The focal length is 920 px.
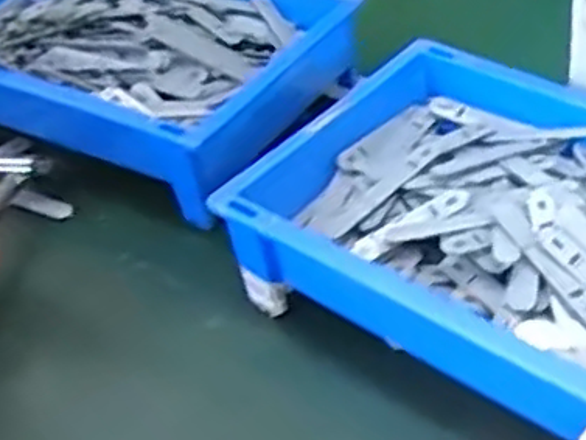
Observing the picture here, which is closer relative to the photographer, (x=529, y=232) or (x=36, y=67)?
(x=529, y=232)

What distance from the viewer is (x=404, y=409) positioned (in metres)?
0.56

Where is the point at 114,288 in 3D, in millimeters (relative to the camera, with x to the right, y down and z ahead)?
(-121, 47, 637)

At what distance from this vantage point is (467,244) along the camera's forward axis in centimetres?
50.8

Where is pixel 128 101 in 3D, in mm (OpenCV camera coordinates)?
(-115, -83, 659)

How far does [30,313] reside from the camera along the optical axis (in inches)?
25.09

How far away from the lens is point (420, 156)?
22.56 inches

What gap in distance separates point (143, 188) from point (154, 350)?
0.470 ft

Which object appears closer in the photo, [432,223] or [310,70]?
[432,223]

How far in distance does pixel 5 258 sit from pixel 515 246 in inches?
14.52

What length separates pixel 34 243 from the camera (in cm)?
68.0

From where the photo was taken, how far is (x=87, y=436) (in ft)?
1.85

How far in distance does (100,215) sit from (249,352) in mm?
178

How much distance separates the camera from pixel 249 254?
0.56 metres

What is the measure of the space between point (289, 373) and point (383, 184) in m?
0.13

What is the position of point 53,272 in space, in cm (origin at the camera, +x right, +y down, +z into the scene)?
(-16.6, 3.7, 65.6)

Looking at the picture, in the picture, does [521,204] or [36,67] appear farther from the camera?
[36,67]

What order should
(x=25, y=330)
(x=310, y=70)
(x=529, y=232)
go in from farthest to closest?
(x=310, y=70) > (x=25, y=330) > (x=529, y=232)

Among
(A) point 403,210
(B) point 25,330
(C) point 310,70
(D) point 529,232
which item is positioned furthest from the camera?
(C) point 310,70

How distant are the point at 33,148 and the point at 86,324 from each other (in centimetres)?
16.6

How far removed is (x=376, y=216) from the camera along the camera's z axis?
1.811 feet

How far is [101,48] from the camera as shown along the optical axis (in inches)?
27.88

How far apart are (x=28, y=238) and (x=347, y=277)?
28.0cm
